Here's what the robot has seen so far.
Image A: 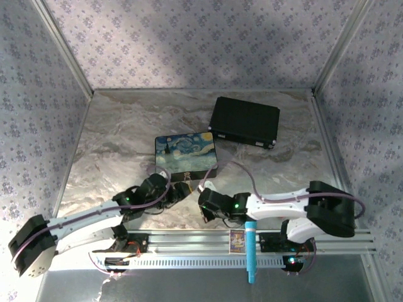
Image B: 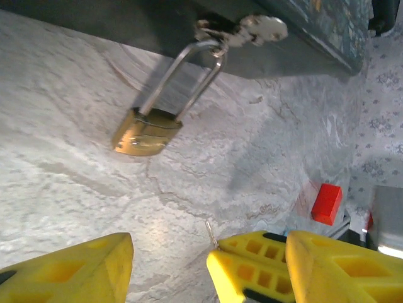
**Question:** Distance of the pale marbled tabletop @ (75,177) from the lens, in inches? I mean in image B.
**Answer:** 4.8

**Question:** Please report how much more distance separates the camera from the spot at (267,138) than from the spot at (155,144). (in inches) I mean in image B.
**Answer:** 5.2

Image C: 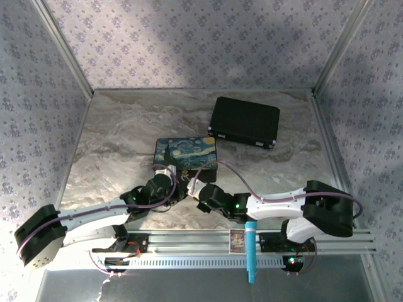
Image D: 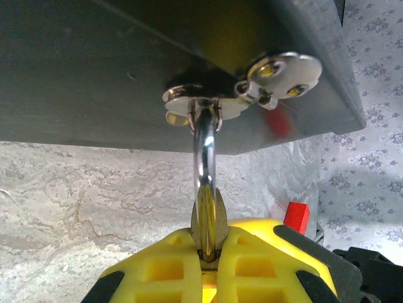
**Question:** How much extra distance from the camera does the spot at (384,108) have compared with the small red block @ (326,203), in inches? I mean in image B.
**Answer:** 6.8

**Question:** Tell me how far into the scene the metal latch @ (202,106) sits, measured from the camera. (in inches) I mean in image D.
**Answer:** 2.9

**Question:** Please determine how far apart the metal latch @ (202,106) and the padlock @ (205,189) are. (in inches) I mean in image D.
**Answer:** 1.0

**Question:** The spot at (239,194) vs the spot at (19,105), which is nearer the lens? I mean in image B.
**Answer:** spot at (19,105)

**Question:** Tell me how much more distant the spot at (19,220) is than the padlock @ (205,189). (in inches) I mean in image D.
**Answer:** 1.8

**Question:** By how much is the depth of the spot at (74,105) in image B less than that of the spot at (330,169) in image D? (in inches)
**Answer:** 20.4

